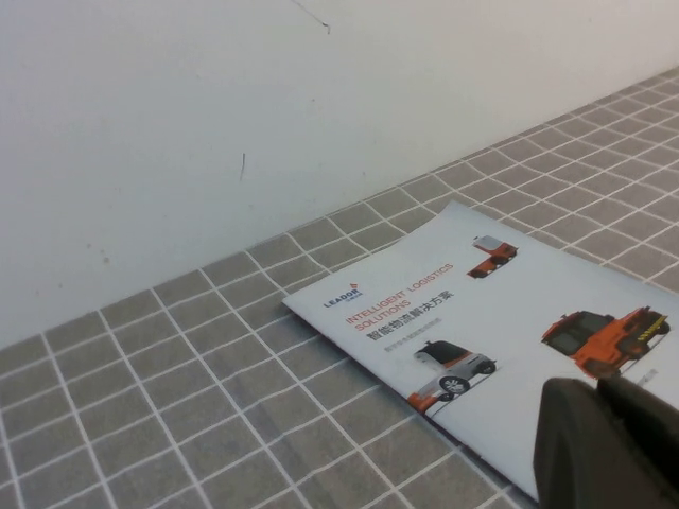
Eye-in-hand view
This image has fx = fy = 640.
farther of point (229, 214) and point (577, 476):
Point (229, 214)
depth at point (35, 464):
45.3 cm
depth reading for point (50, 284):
57.9 cm
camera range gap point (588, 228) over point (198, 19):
12.2 cm
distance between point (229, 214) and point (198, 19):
19.3 cm
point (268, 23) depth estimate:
57.0 cm
